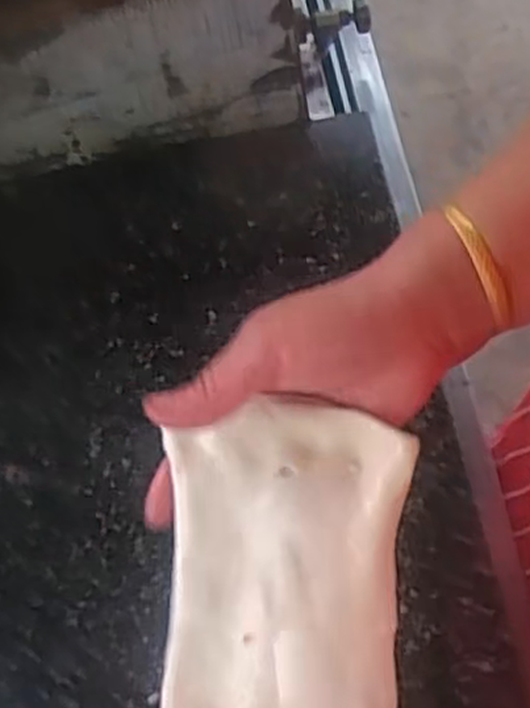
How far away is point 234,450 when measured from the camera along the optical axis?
0.39m

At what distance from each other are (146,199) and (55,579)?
0.26 meters

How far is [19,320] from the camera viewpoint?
58.7cm

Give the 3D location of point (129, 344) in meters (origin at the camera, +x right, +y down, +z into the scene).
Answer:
(-0.087, -0.007, 0.570)

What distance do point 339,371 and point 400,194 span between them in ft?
1.04

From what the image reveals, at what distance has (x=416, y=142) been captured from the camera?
62.21 inches

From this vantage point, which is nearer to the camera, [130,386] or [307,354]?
[307,354]

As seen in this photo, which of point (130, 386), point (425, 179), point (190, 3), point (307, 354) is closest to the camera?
point (307, 354)

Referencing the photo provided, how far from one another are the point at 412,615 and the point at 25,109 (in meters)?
0.39

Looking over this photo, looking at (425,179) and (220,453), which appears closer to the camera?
(220,453)

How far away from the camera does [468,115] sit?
1.60 metres

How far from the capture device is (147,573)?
0.51 meters

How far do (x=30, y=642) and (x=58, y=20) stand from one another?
34.9 cm

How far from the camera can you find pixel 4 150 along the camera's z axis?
60.0 cm

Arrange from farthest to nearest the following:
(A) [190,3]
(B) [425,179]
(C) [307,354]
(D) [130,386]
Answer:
(B) [425,179] → (D) [130,386] → (A) [190,3] → (C) [307,354]

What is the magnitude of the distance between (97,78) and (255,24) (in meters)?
0.11

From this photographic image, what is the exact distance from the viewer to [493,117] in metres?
1.61

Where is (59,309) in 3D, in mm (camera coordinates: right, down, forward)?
(-136, -30, 587)

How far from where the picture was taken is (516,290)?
36.8cm

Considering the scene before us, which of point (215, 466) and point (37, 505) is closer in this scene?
point (215, 466)

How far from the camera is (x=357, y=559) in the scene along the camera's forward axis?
0.37 metres

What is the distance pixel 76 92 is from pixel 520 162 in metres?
0.31

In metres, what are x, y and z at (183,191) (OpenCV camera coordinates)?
(-0.058, -0.115, 0.612)
